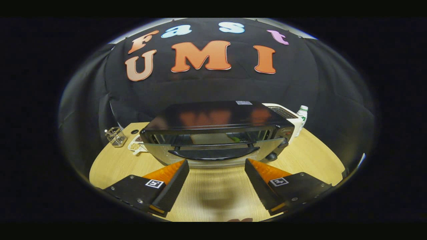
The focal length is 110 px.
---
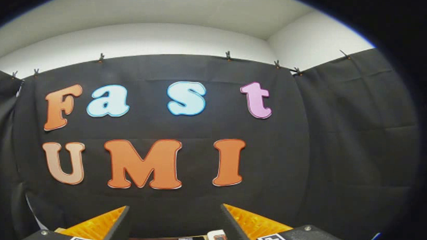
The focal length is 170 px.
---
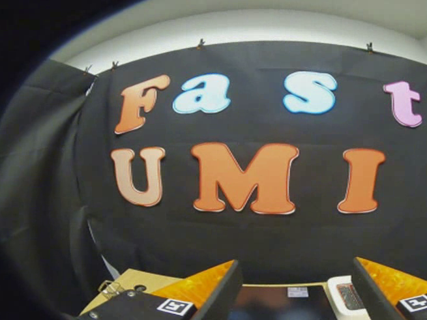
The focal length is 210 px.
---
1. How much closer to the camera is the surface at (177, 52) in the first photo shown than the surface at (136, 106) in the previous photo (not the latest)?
275 mm
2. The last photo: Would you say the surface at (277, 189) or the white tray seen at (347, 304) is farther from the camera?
The surface at (277, 189)
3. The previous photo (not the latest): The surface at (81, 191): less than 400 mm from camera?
No
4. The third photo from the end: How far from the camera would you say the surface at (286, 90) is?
686 mm
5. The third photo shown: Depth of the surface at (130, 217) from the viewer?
978 mm
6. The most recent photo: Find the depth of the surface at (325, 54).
734 mm
